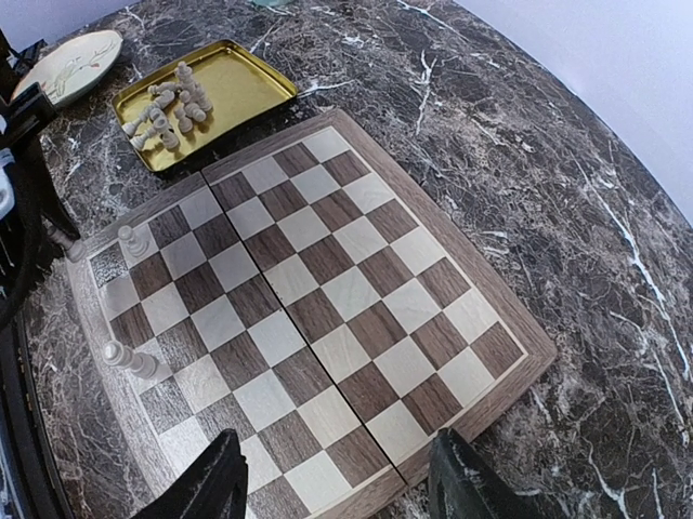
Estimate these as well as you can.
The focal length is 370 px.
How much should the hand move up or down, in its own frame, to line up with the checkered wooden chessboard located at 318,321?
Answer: 5.3 cm down
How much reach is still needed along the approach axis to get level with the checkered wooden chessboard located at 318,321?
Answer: Approx. 13.8 cm
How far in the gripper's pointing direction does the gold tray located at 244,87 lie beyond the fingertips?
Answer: Approx. 36.6 cm
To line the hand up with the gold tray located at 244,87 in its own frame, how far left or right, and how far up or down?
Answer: 10.6 cm to the left, 10.1 cm up
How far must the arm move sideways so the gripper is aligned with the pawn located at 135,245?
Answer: 15.3 cm to the left
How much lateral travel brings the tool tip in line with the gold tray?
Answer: 10.6 cm to the left
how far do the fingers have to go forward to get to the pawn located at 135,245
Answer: Approx. 17.2 cm
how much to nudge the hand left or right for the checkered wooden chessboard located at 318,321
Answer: 1.2 cm to the left
